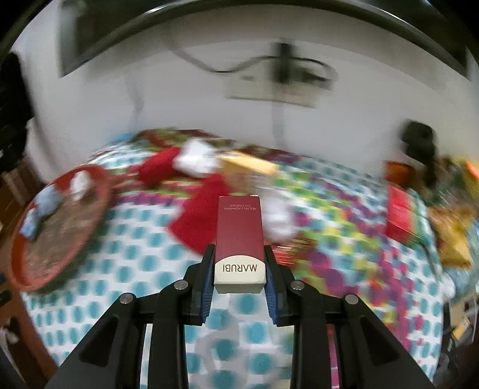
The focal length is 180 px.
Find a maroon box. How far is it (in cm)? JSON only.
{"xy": [240, 268], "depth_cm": 9.7}
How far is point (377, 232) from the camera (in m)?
0.203
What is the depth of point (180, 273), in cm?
19.4
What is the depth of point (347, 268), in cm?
18.9
